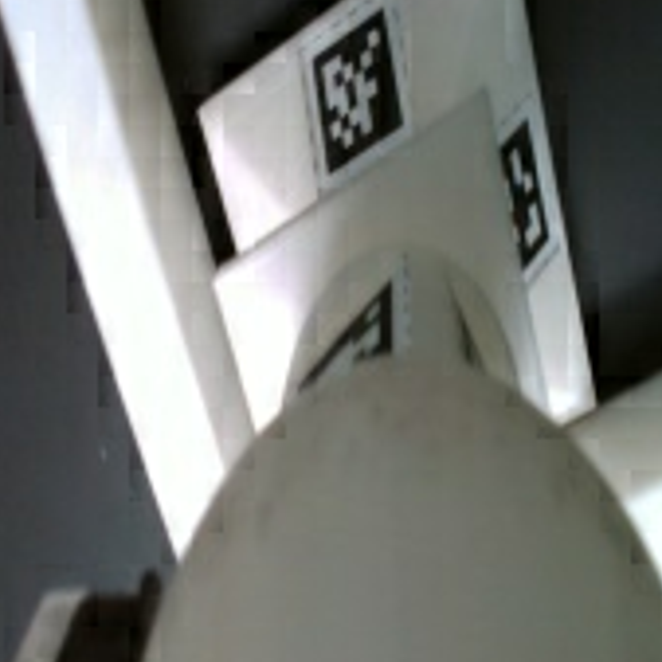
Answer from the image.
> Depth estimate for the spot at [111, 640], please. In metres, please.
0.093
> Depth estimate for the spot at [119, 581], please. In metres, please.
0.218
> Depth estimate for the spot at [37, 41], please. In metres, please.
0.148
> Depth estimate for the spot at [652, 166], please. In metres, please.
0.168
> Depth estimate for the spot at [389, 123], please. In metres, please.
0.157
